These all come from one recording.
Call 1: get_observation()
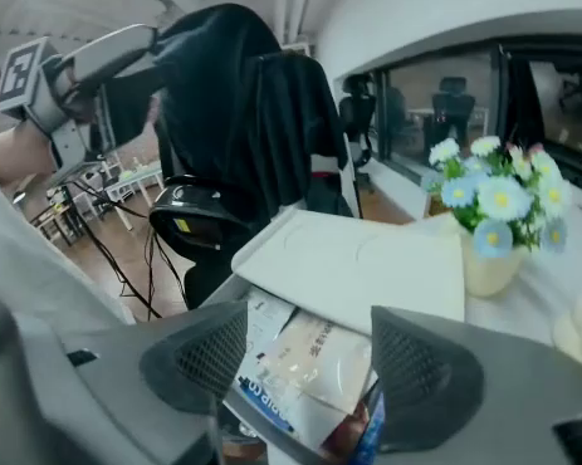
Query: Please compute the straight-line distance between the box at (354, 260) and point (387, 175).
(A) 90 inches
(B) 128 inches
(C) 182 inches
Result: A
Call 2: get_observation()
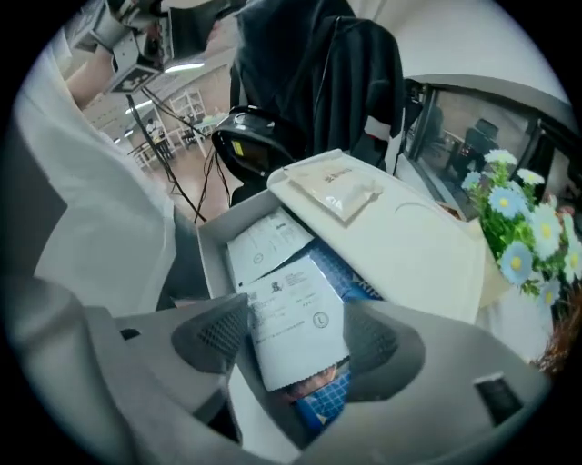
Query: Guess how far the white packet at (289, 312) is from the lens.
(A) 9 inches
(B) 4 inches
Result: B
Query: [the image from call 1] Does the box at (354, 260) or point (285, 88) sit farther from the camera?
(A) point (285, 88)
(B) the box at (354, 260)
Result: A
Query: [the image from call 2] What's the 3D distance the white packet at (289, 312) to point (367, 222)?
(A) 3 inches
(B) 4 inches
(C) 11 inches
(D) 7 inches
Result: B
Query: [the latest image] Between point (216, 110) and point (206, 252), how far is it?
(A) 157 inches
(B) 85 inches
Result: A
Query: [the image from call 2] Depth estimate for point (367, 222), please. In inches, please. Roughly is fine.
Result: 5 inches
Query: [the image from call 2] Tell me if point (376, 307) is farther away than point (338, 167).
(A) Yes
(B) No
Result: B
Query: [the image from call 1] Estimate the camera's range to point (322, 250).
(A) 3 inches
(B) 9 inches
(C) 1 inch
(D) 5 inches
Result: B
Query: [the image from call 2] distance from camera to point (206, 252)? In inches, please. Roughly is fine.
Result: 5 inches
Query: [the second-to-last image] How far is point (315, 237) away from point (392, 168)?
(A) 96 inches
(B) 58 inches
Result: A
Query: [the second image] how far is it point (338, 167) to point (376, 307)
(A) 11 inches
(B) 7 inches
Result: B
